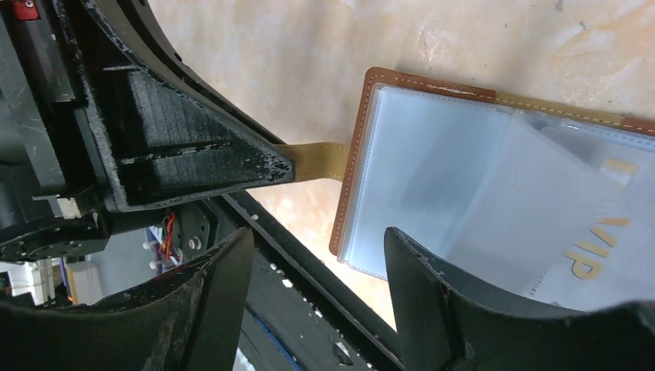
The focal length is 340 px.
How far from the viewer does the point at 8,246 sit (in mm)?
248

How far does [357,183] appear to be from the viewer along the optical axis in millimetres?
166

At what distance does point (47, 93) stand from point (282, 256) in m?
0.183

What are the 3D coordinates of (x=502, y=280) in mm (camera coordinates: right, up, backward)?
(75, -40, -142)

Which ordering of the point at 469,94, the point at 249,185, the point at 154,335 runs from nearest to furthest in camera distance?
the point at 154,335 < the point at 469,94 < the point at 249,185

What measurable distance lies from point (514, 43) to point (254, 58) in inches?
6.73

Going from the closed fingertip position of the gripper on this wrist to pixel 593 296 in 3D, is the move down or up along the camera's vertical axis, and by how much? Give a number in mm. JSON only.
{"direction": "down", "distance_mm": 20}

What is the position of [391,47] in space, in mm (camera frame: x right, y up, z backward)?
(33, 71, -169)

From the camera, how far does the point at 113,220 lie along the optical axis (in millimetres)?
308

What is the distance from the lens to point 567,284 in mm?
127

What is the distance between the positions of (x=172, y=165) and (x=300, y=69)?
10.4 cm

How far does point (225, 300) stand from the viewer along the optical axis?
0.104 metres

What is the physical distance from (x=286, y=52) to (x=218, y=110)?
0.092 m

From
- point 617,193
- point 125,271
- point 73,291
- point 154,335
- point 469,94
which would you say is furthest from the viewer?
point 73,291

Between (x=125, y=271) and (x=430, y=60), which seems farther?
(x=125, y=271)

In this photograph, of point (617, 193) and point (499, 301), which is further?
point (617, 193)

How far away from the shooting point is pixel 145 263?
0.456 meters

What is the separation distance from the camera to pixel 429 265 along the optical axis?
98 mm

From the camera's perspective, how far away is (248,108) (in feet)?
0.839

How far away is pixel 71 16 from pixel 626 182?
8.10 inches

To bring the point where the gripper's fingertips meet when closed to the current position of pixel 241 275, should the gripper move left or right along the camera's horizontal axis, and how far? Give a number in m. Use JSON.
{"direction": "left", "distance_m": 0.028}

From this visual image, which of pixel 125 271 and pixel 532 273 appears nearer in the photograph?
pixel 532 273

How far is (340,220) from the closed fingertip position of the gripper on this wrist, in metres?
0.033

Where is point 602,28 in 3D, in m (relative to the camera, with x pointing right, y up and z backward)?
(0.096, 0.056, -0.116)

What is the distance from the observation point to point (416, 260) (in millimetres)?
102

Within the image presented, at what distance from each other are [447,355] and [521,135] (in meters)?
0.093

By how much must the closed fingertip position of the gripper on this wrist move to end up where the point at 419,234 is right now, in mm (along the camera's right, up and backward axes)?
(48, -2, -10)
